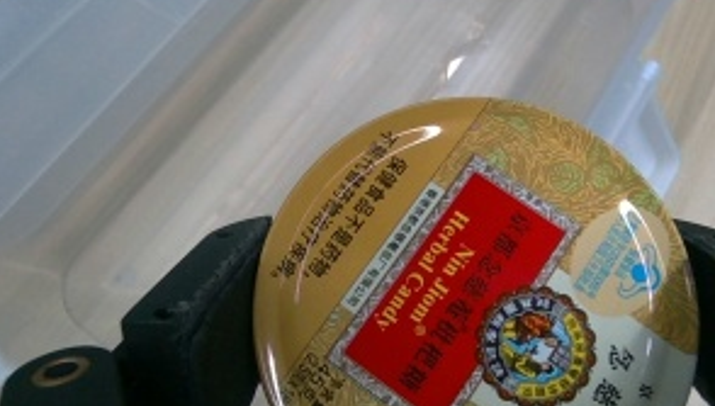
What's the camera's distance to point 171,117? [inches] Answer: Close to 11.6 in.
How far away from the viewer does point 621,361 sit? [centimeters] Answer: Its depth is about 7.2 cm.
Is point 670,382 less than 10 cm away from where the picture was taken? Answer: Yes
